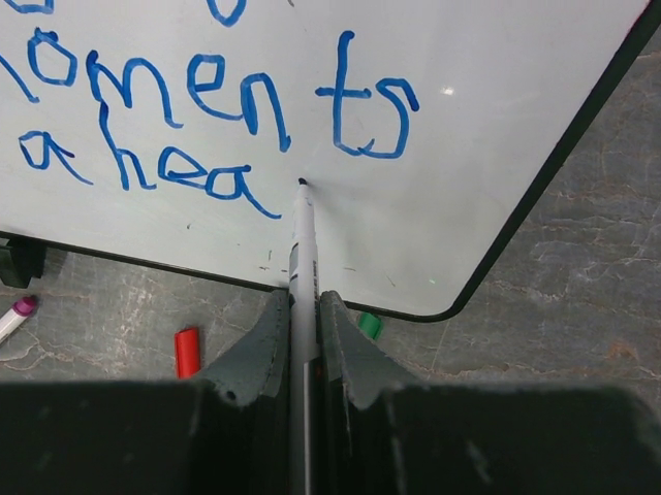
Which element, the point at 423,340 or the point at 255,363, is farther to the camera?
the point at 423,340

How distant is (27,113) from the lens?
16.8 cm

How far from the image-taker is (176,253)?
230 mm

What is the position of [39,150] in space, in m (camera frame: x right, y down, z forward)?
(-0.124, -0.042, 0.183)

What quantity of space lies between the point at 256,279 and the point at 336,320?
0.133m

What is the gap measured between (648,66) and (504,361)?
0.629 feet

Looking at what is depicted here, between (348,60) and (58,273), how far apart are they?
22.1 cm

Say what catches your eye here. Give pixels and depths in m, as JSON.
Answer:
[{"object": "white-barrelled marker", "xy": [301, 242], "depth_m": 0.154}]

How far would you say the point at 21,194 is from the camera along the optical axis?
8.13 inches

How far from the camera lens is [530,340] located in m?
0.273

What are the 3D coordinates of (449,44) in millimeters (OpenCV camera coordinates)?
(35, -59, 131)

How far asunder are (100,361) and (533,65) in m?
0.269

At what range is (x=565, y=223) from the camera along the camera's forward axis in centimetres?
26.9

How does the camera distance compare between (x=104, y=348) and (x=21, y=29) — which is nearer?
(x=21, y=29)

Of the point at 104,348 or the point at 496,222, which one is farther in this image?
the point at 104,348

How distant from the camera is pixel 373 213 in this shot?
0.628 feet

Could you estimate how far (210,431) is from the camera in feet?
0.142

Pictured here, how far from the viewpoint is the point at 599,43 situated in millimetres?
126
